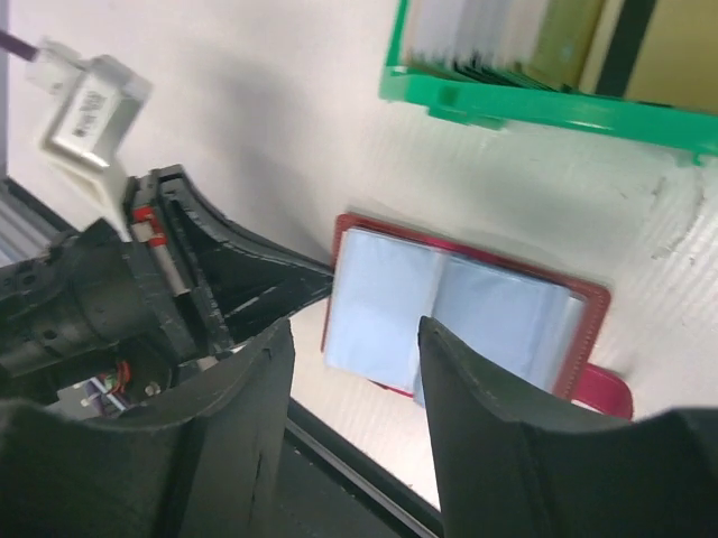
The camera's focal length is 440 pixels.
- Tell me how far into the scene the open holder at pixel (460, 314) sits, measured from the camera. Reply in plain English.
- The range from the camera to the open holder at pixel (460, 314) is 23.8 cm.
- How far off is the credit cards at pixel (511, 33) from whoever took this picture? Reply in plain English.
- The credit cards at pixel (511, 33) has a depth from the camera of 16.5 cm.
- Check whether the distance from the camera to the green bin at pixel (505, 99) is below 10 cm. Return a boolean.
- False
- How far is pixel (171, 373) from where the picture was taken? Reply in plain English.
- From where the picture was taken, pixel (171, 373) is about 40.3 cm away.
- Pixel (544, 114) is how far from the camera? Reply in plain English.
- From the lens, pixel (544, 114) is about 14.3 cm away.
- From the camera, how far is pixel (146, 232)? Reply in plain English.
- The estimated depth of pixel (146, 232) from the camera is 20.6 cm.
- i need the depth for pixel (509, 288)
Reply in plain English.
- The estimated depth of pixel (509, 288) from the camera is 22.6 cm.
